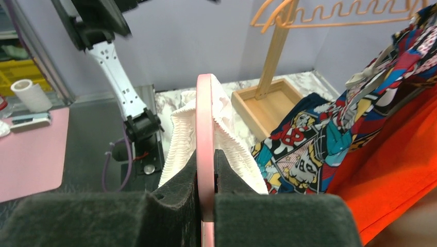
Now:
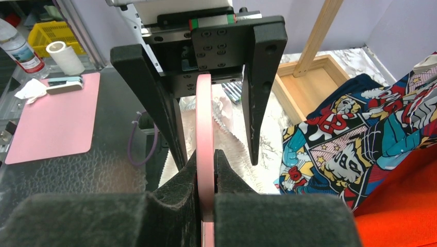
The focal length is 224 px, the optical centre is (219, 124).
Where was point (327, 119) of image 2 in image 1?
[287, 133]
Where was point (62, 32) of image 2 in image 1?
[23, 70]
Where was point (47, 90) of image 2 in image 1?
[11, 129]
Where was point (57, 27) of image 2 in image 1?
[16, 66]
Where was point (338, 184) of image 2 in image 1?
[300, 186]
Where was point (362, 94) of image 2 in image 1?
[314, 110]
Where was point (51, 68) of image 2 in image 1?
[15, 107]
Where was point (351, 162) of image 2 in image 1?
[307, 165]
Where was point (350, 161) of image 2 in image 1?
[307, 164]
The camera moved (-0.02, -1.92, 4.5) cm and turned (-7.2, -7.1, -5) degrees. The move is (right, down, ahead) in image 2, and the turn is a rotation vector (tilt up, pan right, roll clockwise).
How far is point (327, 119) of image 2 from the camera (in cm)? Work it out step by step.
Match in image 1: (287, 133)
Lens distortion: small
Without the rotation = (287, 133) rotated by (7.2, 7.1, 5) degrees = (319, 112)
Parallax in x = 319 − 327 = -8 px, too small to triangulate
Estimated depth ≈ 54.4 cm
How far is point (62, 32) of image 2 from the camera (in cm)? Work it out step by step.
Match in image 1: (23, 70)
Lens distortion: small
Without the rotation = (23, 70) rotated by (7.2, 7.1, 5) degrees = (67, 31)
Parallax in x = 67 − 62 = 5 px, too small to triangulate
Estimated depth ≈ 188.4 cm
